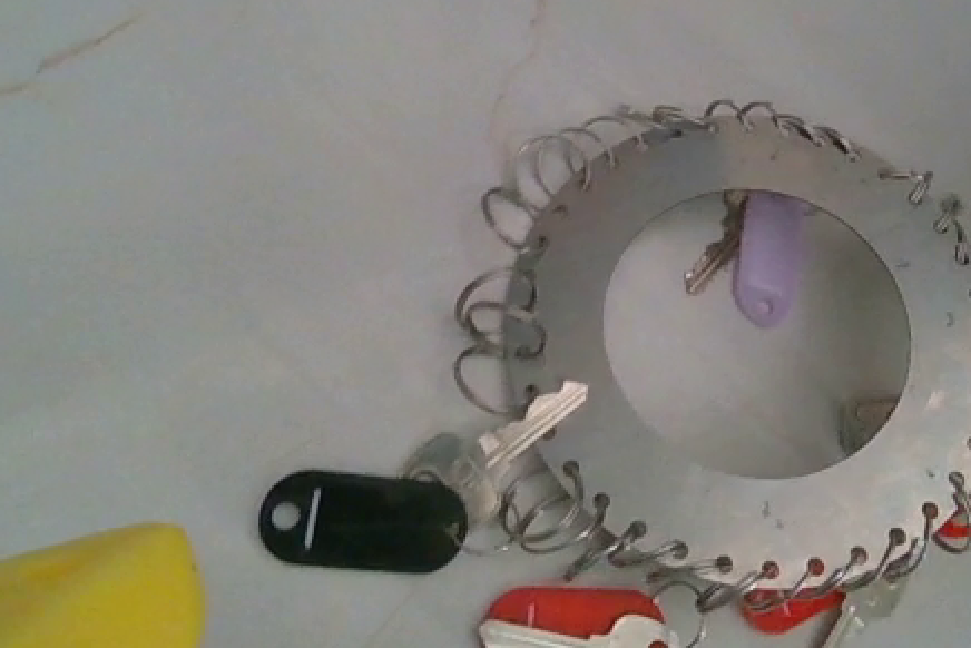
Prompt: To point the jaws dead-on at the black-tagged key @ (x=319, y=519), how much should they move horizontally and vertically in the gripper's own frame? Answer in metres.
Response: Left by 0.071 m; down by 0.075 m.

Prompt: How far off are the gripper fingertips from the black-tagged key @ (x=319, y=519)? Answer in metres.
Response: 0.134 m.

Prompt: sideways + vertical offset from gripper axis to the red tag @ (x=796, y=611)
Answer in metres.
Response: Right by 0.047 m; down by 0.124 m.

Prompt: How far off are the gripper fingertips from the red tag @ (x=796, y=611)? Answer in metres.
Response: 0.168 m.

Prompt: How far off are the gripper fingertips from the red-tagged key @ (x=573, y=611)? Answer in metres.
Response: 0.139 m.

